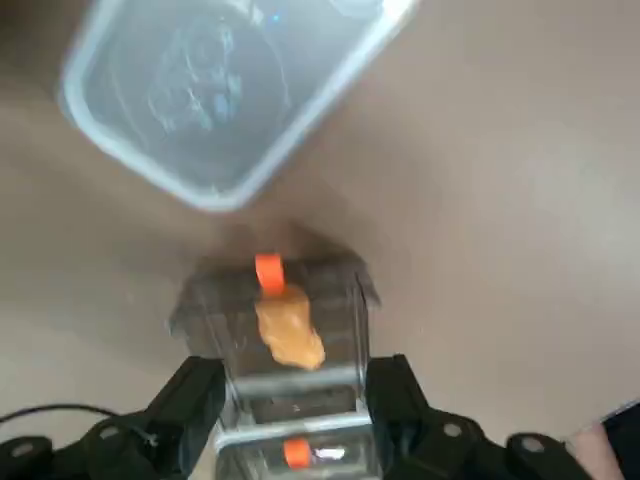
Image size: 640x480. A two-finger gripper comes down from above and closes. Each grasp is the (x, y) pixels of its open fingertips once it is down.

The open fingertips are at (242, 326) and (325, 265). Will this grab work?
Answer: Yes

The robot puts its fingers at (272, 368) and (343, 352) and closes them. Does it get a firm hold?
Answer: No

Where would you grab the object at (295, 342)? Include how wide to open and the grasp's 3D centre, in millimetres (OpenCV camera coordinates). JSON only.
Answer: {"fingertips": [[245, 308], [324, 290]], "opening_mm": 59, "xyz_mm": [-27, 40, 276]}

